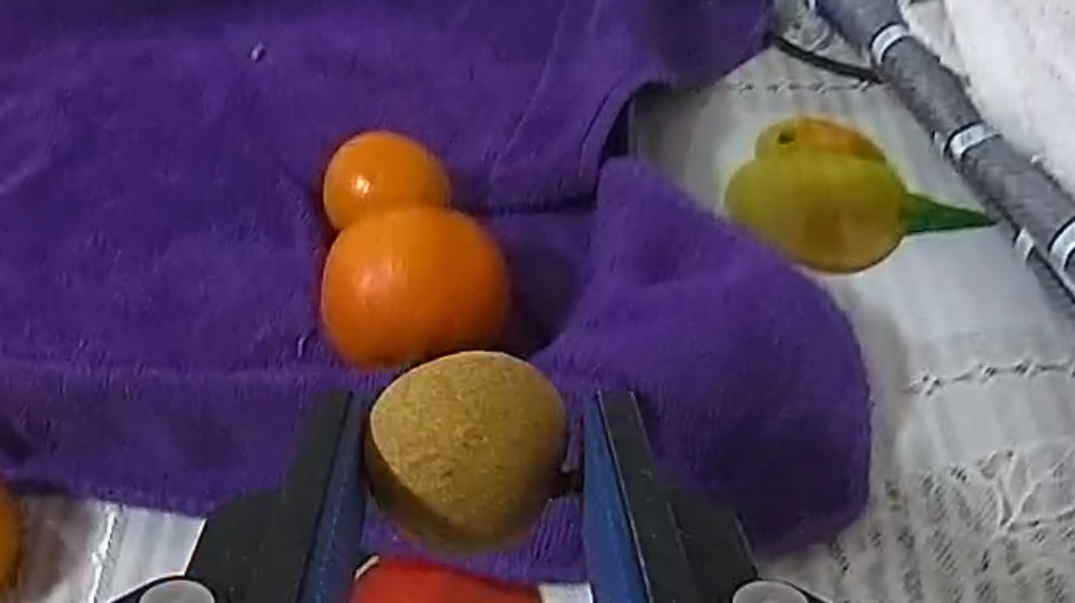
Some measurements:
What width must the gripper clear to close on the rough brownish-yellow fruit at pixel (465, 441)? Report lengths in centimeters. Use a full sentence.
The breadth of the rough brownish-yellow fruit at pixel (465, 441) is about 2.2 centimeters.

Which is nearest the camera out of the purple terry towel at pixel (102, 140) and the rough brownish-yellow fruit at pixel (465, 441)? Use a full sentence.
Depth-wise, of the purple terry towel at pixel (102, 140) and the rough brownish-yellow fruit at pixel (465, 441), the nearer is the rough brownish-yellow fruit.

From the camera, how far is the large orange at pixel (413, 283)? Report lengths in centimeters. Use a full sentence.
The large orange at pixel (413, 283) sits 20.5 centimeters from the camera.

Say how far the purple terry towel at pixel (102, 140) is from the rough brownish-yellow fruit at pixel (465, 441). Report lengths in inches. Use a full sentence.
The distance from the purple terry towel at pixel (102, 140) to the rough brownish-yellow fruit at pixel (465, 441) is 9.6 inches.

